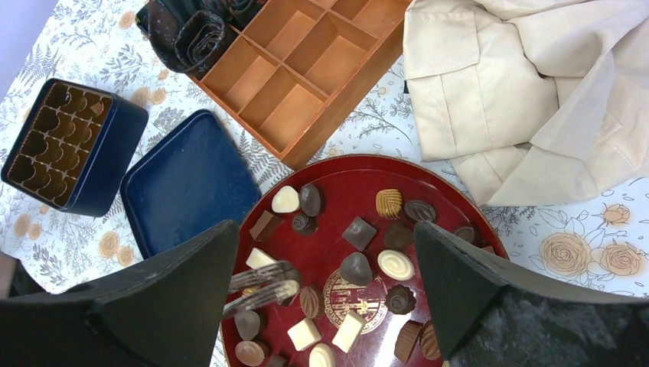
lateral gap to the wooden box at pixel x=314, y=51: 17 millimeters left
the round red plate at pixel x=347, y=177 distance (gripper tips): 229 millimeters
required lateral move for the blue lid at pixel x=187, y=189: left
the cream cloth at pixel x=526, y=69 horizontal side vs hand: right
